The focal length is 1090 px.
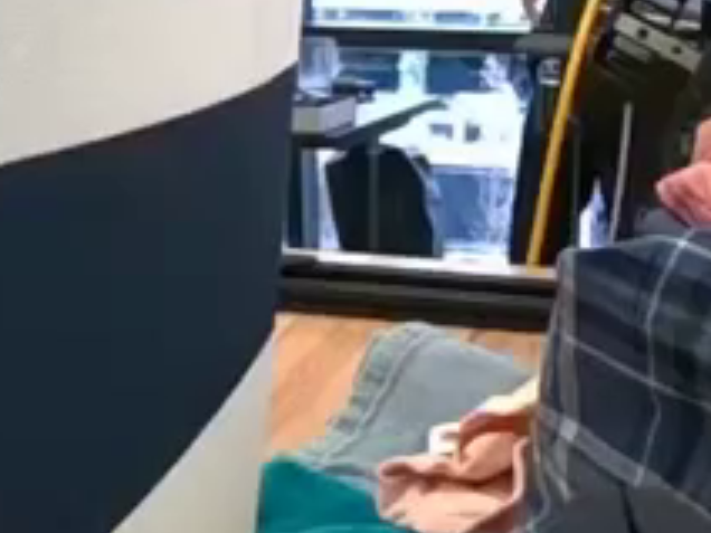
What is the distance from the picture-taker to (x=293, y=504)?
50.6cm

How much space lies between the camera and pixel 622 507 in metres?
0.092

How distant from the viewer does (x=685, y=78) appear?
0.564 metres

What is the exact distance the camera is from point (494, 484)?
0.498 meters

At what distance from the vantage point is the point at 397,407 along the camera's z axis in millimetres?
607

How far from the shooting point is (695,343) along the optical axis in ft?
0.871

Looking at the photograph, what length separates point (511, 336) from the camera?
0.875 meters

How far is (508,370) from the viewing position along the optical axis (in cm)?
62.9
